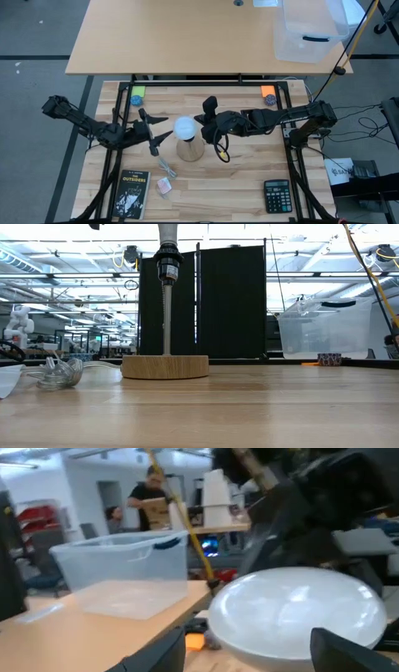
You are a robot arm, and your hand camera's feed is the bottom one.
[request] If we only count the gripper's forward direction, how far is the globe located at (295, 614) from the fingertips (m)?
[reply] 0.032
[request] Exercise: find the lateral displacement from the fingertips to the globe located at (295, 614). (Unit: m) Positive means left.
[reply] -0.026
